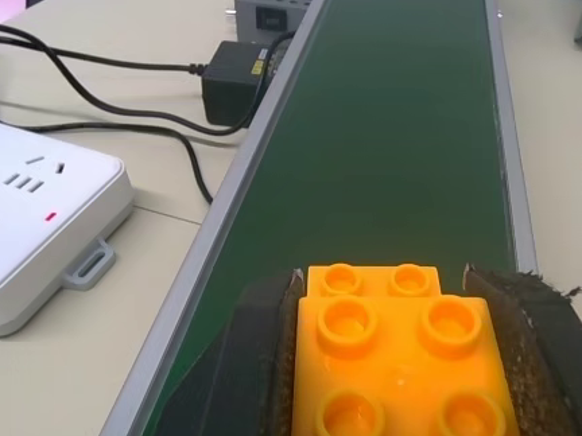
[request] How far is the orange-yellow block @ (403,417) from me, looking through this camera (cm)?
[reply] approx. 7.4 cm
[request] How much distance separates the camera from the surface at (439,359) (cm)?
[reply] approx. 8.2 cm
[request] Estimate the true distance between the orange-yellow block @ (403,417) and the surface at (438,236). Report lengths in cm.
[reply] approx. 9.8 cm
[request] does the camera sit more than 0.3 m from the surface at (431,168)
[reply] no
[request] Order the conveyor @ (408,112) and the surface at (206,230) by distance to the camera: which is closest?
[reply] the surface at (206,230)
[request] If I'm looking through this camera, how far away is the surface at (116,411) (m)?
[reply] approx. 0.127 m
